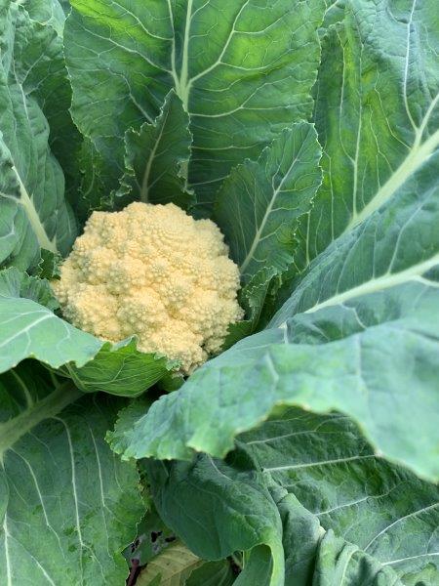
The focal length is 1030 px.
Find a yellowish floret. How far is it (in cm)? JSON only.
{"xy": [152, 282], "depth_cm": 80.1}
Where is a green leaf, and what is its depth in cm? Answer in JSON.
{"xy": [269, 200], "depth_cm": 79.3}
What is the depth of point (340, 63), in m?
0.82
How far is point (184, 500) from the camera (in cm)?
74.3
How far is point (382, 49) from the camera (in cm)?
79.3
